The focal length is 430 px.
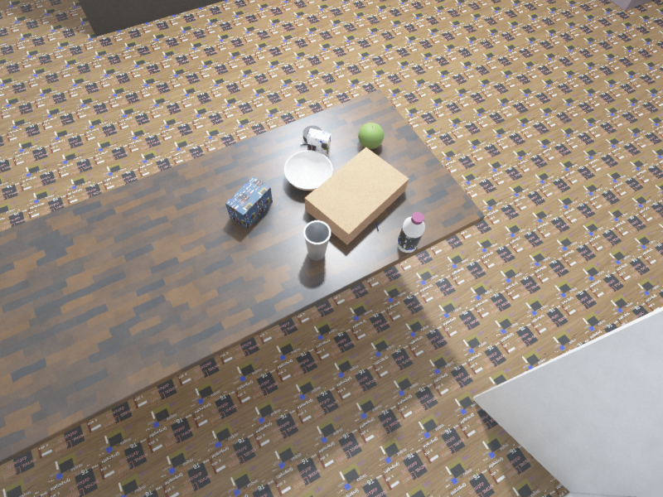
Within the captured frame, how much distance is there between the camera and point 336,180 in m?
1.212

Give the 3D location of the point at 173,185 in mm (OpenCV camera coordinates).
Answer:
(-464, -184, 1254)

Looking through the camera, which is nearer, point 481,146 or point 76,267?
point 76,267

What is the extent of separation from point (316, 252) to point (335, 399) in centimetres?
73.0

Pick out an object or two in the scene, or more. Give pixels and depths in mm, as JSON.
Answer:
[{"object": "cup", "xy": [316, 235], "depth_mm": 1138}, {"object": "box", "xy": [355, 195], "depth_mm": 1192}, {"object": "bottle", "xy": [411, 233], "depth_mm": 1094}, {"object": "bowl", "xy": [307, 170], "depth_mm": 1296}]

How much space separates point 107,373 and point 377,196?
0.811 m

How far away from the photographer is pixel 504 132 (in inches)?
88.17

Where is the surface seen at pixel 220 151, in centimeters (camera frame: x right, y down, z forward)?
(-34.3, -30.2, 132.2)

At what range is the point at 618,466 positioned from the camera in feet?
3.740

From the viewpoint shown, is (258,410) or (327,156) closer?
(327,156)

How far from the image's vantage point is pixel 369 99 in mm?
1451

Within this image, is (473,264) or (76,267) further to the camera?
(473,264)

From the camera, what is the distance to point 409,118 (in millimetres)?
2256

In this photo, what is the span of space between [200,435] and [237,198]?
0.895 m

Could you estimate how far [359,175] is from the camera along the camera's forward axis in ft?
4.017

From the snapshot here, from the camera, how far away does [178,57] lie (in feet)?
7.884

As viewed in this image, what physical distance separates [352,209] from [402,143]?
347 millimetres

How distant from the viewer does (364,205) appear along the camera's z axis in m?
1.177
